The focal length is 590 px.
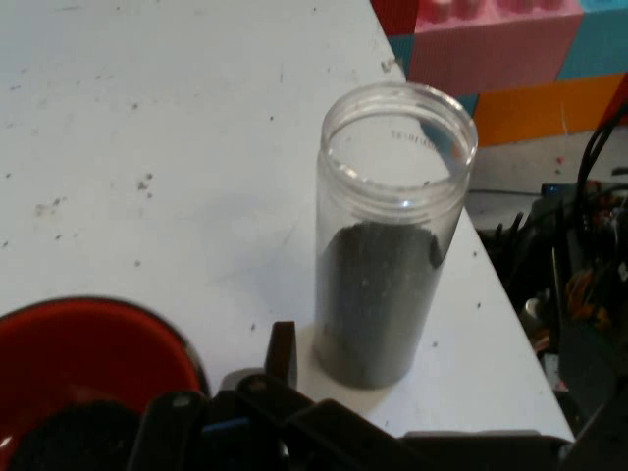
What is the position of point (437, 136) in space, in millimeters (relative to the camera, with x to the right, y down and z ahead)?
(51, -41, 247)

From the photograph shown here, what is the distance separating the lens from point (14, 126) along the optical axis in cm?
49.5

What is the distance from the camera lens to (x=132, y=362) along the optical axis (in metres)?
0.34

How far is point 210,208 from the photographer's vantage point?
1.451ft

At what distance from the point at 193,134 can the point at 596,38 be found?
870 mm

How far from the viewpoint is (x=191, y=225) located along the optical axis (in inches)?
17.05

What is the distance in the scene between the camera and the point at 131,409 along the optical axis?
34.8 cm

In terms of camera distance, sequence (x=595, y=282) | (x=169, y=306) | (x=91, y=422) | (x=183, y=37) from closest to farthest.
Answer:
(x=91, y=422)
(x=169, y=306)
(x=183, y=37)
(x=595, y=282)

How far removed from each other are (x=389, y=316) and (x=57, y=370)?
0.638 ft

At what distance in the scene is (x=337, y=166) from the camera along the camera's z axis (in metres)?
0.22

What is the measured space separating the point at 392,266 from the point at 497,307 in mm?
167

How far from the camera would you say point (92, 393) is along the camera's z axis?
1.153 ft

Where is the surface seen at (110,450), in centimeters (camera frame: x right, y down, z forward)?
(-11.3, 11.9, 33.2)

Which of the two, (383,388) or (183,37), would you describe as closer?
(383,388)

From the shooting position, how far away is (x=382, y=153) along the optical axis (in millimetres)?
252

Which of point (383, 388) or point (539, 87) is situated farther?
point (539, 87)

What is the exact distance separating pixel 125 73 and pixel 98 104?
0.146 feet
